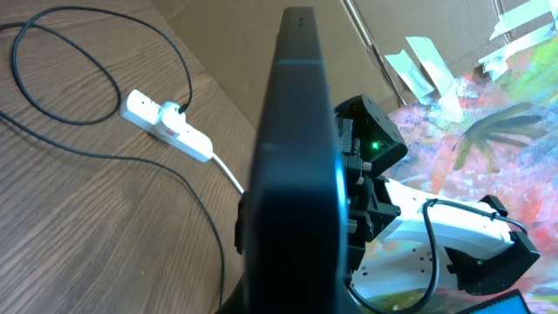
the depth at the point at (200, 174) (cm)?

60.6

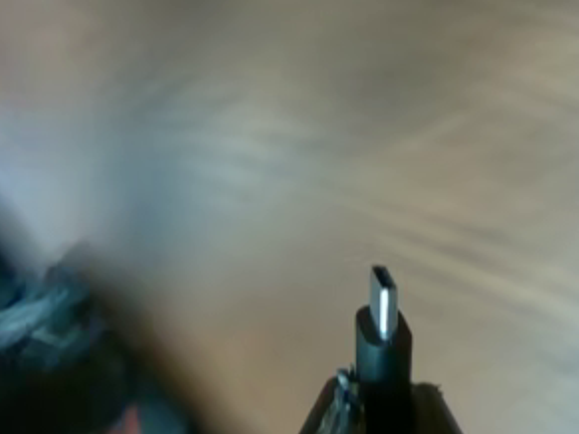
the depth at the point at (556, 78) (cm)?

17.5

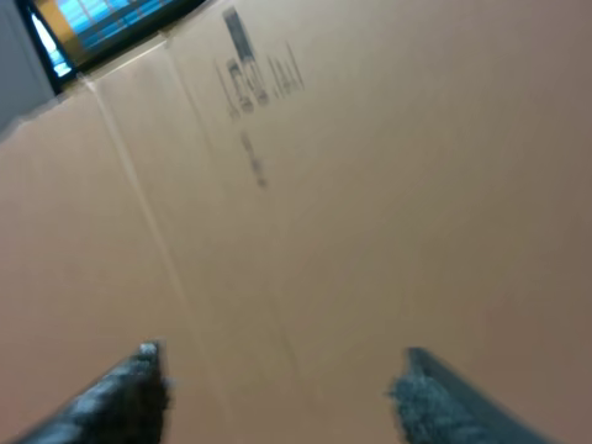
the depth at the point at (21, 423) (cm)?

75.7

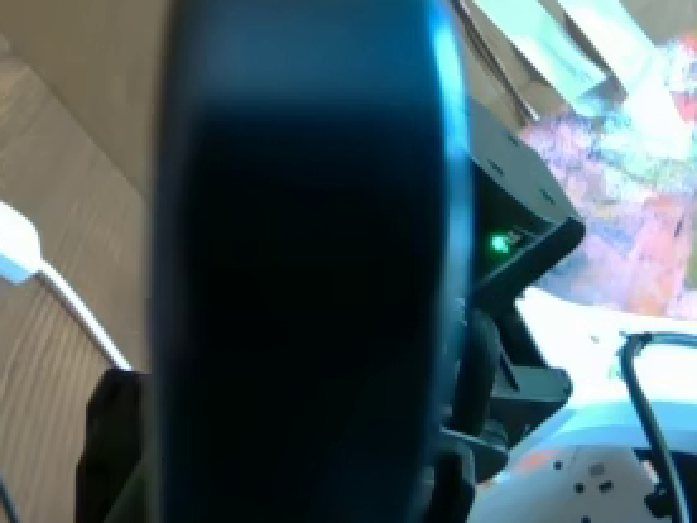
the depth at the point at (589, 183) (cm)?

107.2

